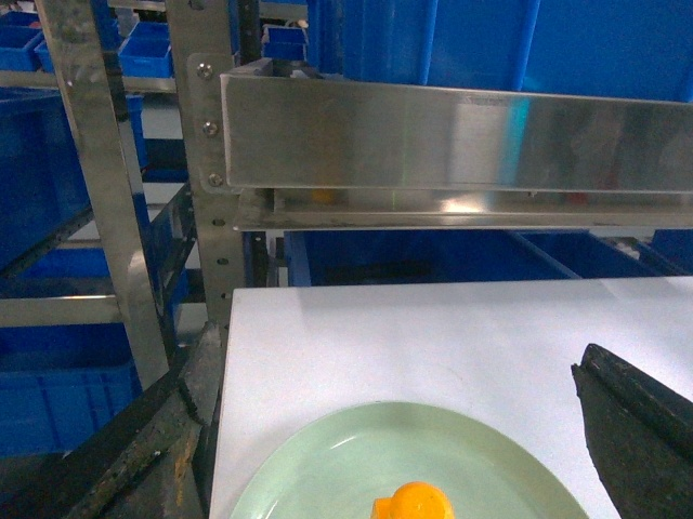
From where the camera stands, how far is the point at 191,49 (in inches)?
14.26

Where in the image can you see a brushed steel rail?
(454, 134)

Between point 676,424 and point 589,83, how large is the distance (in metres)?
0.300

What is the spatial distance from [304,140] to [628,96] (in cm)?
23.2

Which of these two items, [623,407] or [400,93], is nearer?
[623,407]

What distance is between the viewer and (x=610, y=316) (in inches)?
15.69

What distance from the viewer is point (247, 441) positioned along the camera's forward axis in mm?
259

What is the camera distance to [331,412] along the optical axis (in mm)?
256

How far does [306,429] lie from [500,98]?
243 millimetres

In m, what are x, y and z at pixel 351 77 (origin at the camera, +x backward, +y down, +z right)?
(-0.327, -0.145, -0.003)

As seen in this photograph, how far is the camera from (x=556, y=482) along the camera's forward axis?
9.09 inches

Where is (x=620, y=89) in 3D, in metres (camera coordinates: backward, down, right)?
(-0.307, -0.129, 0.189)

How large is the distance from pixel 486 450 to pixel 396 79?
0.238 meters

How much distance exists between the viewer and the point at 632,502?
0.081 meters

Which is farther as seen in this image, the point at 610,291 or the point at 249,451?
the point at 610,291

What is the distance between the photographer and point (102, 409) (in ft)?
2.314

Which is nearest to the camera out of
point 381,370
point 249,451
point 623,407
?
point 623,407

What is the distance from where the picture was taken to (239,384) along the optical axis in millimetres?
297
